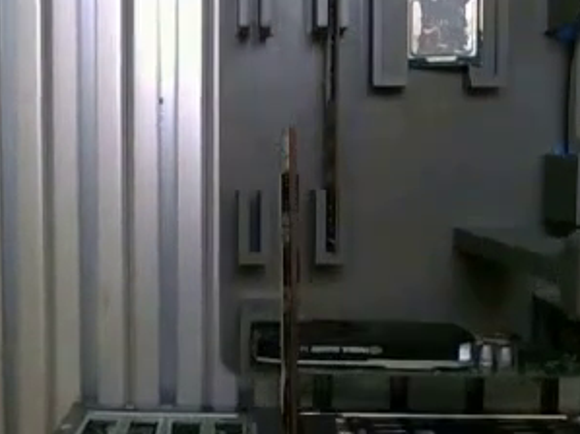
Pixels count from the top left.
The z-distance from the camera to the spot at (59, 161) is 373 mm.
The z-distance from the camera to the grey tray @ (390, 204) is 382 mm.
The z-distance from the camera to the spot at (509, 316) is 391 mm.
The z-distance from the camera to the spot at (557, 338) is 370 mm.
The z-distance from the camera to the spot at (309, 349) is 310 mm.
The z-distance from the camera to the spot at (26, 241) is 374 mm.
